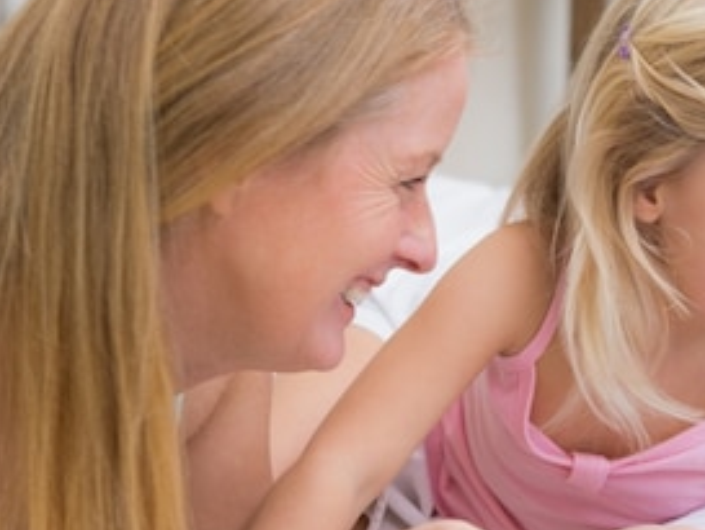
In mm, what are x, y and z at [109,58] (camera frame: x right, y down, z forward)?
(-114, -97, 958)

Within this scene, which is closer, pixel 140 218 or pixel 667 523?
pixel 140 218

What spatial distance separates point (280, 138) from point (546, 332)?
1.43 feet

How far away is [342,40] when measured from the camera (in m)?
0.99

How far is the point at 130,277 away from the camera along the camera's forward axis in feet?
3.13

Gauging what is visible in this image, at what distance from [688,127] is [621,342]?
15 centimetres

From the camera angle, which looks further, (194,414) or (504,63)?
(504,63)

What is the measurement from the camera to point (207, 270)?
102 cm

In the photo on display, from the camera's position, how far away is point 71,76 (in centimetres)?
97

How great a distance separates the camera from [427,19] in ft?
3.37

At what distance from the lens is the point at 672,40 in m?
1.28

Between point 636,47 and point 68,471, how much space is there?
0.51m

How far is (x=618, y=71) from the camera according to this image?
132 centimetres

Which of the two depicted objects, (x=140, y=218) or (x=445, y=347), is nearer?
(x=140, y=218)

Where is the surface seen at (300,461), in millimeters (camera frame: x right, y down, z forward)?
(-32, 121, 1247)

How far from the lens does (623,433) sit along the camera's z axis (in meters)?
1.37

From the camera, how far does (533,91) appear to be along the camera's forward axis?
3.59 metres

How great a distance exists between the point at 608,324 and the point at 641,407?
0.28ft

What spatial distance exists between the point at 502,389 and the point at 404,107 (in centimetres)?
43

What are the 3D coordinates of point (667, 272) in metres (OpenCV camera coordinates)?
(0.21, 0.01, 1.35)

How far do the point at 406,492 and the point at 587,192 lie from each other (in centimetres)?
29

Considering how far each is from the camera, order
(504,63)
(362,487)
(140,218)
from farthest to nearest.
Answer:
(504,63), (362,487), (140,218)

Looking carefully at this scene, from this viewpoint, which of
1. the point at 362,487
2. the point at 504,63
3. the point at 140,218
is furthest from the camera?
the point at 504,63
